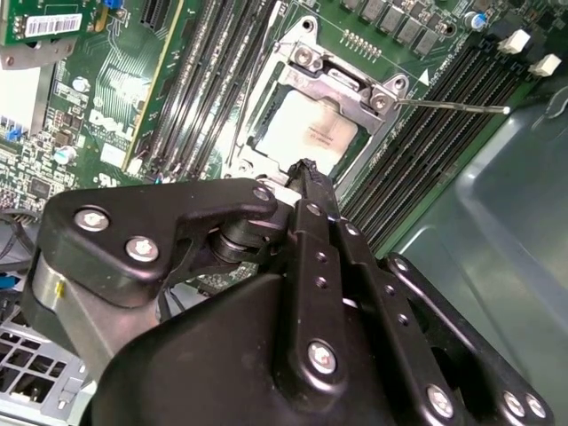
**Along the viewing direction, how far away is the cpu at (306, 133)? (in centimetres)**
Approximately 19.3 cm.

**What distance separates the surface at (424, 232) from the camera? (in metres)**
Approximately 0.219 m.

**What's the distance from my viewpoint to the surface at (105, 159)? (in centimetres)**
Approximately 21.2 cm.

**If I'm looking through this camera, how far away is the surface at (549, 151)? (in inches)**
Approximately 6.5 in.

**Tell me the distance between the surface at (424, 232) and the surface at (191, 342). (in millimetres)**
Approximately 187 mm.

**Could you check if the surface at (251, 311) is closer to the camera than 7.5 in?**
Yes.

